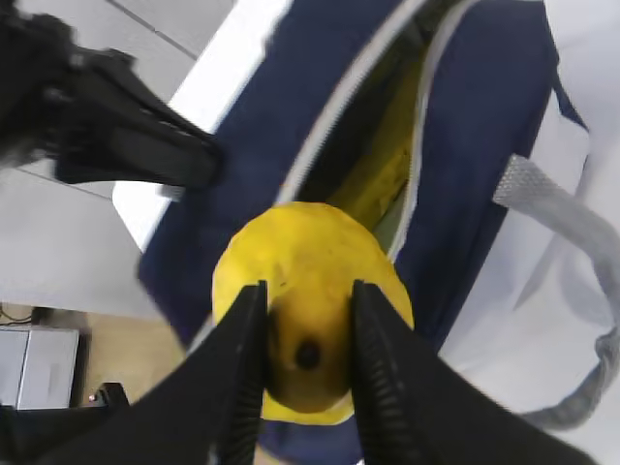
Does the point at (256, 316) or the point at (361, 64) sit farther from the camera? The point at (361, 64).
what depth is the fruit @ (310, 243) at ~14.5 centimeters.
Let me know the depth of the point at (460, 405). ~6.9 centimeters.
